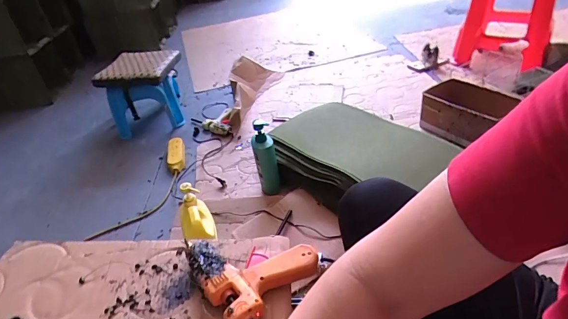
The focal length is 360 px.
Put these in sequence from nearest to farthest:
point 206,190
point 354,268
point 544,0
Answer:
point 354,268, point 206,190, point 544,0

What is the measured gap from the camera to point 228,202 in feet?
3.659

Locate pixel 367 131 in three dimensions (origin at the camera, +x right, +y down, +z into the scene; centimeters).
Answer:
(26.2, -8.9, 114.9)

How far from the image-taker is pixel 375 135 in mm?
1126

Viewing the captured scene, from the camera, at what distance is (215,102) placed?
1669 millimetres

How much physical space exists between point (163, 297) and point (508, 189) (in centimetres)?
48.0

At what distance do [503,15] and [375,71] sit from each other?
745mm

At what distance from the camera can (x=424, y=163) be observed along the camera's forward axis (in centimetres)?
106.1

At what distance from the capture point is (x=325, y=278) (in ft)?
1.059

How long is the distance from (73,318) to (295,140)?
755mm

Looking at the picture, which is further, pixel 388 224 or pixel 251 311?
pixel 251 311

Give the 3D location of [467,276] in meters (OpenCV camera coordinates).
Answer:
(0.135, 0.086, 0.272)

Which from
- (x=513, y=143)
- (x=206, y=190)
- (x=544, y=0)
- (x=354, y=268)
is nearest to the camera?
(x=513, y=143)

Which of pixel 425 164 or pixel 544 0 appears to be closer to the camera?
pixel 425 164

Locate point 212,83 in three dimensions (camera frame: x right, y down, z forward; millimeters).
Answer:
(-377, -401, 1909)

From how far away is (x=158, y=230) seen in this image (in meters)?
1.094

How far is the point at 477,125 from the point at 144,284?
1.069m

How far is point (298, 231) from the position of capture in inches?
40.30

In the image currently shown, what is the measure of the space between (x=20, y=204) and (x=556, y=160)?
155.7 cm

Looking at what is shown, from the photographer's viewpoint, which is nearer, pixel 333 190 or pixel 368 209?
pixel 368 209

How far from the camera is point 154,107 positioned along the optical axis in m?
1.482

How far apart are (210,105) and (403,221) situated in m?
1.459

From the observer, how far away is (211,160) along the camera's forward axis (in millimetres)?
1341
